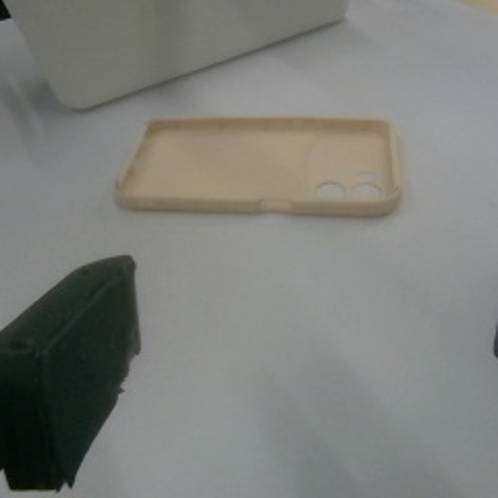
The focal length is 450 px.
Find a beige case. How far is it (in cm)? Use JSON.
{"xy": [229, 164], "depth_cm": 28.8}
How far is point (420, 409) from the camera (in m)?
0.182
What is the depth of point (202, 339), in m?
0.210
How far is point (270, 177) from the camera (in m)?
0.279
